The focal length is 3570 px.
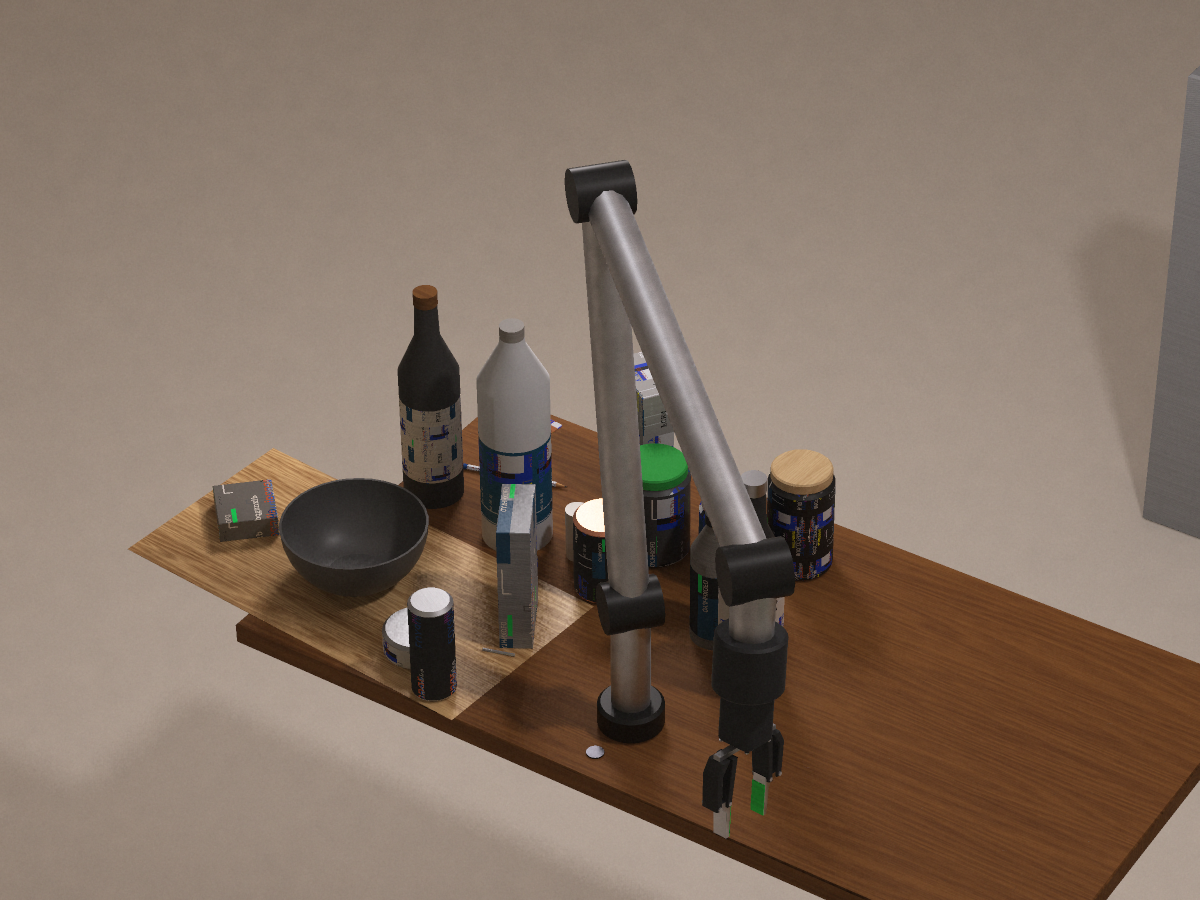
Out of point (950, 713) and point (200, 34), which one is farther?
point (200, 34)

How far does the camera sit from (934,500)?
19.326ft

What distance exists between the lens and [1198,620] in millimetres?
5634

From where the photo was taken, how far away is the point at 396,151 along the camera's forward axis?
678.2cm

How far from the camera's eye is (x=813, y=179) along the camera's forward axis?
21.946 ft

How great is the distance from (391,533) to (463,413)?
1.73 m

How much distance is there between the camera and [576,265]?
646.2 centimetres

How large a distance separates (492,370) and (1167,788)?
930mm

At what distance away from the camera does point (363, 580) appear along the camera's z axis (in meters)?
4.24

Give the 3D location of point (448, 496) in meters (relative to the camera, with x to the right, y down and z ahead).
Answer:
(-0.189, 0.058, 4.449)

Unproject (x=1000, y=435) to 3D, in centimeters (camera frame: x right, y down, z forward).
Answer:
(67.7, -2.5, 603.4)

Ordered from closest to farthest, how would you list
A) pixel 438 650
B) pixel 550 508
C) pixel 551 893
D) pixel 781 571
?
pixel 781 571 → pixel 438 650 → pixel 550 508 → pixel 551 893

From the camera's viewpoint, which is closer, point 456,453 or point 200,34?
point 456,453

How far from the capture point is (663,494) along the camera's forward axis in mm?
4284

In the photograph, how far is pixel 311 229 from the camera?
656.6 centimetres

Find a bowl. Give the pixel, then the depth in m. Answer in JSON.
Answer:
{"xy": [354, 535], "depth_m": 4.385}

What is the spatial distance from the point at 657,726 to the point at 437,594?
0.966 feet

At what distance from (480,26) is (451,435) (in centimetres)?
288.5
